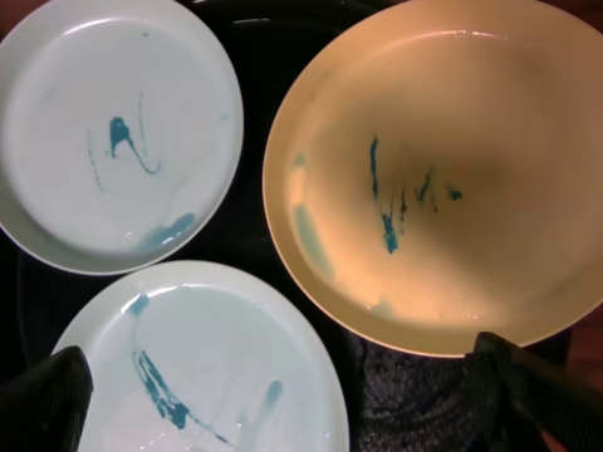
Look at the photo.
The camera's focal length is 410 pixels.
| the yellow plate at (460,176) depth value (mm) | 217 |
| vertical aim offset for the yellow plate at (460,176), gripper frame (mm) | up by 4 |
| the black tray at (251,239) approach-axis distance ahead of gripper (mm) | 159 |
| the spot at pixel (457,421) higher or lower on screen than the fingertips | lower |
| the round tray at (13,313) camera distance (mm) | 283 |
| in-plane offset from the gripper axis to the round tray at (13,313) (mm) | left by 179; down by 103 |
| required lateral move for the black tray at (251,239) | left |
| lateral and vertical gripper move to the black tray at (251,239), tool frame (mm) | left by 11; down by 44 |
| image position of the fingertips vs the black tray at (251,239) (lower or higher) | lower |
